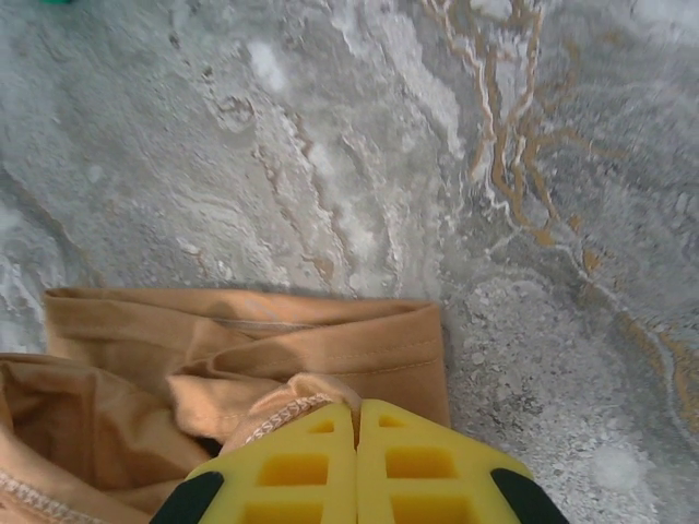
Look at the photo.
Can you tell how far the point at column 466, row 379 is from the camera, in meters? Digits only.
0.140

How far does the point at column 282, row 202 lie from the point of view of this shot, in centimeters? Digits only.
17.8

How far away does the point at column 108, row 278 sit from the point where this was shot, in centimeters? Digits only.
21.2

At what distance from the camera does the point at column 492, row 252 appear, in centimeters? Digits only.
14.3

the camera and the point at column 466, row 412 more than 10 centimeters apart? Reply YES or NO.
YES

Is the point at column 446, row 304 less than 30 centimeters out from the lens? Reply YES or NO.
YES

